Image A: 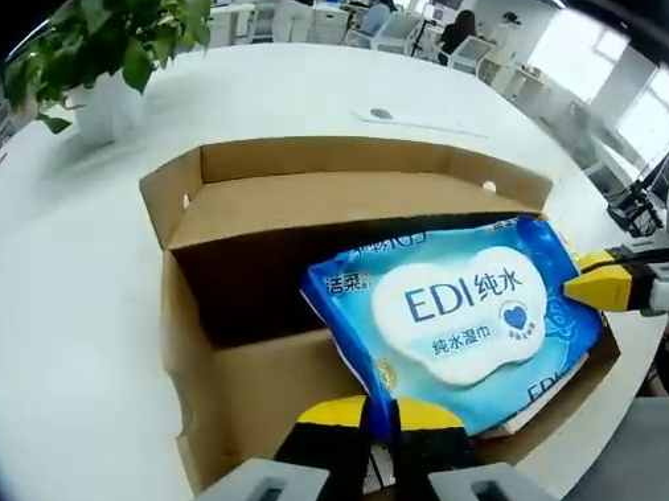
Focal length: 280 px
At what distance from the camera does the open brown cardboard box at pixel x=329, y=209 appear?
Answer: 17.3 cm
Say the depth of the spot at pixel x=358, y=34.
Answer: 202.4 cm
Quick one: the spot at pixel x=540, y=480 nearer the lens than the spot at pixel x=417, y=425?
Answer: no
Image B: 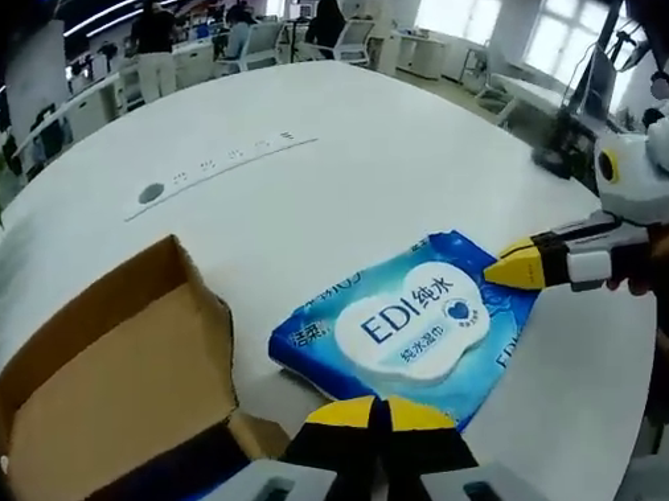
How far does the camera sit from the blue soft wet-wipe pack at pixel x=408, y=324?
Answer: 15.9 cm
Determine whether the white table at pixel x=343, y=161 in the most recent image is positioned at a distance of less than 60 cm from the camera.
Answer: yes
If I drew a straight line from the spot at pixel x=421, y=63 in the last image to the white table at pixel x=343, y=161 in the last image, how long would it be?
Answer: 431.5 cm
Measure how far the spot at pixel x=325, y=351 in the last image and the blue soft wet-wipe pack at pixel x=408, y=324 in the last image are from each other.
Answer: 5.2 cm
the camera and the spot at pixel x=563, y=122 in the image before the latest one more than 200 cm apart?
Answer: yes
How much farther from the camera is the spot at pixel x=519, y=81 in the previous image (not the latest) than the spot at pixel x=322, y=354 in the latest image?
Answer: 283.9 cm
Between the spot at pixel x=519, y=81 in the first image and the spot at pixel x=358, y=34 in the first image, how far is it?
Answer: 280.0 cm
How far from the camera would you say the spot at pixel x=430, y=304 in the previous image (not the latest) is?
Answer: 12.5 cm
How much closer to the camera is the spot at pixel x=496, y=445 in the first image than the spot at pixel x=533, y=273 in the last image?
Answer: 4.3 cm
